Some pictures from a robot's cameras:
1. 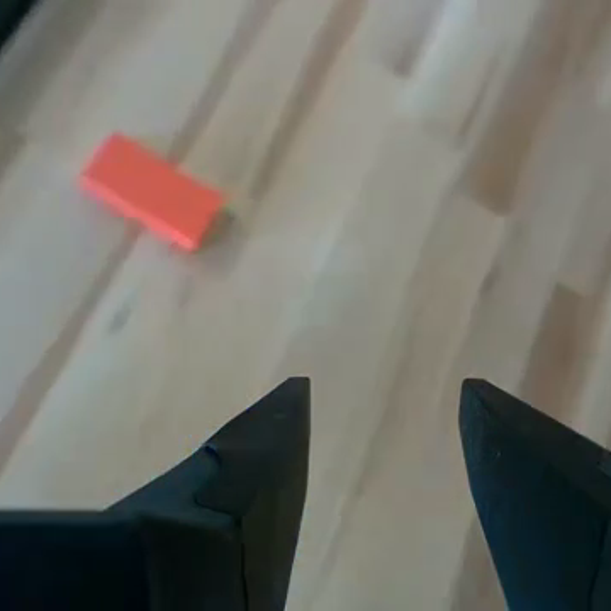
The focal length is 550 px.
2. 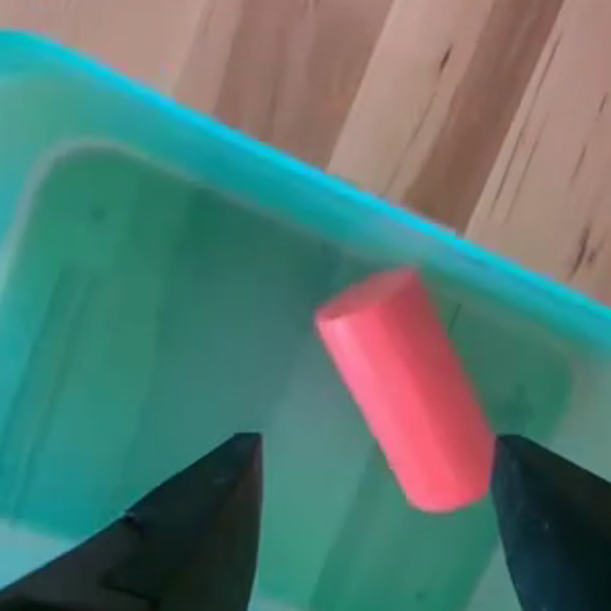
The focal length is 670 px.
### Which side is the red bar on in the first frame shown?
Left.

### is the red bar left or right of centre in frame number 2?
Right.

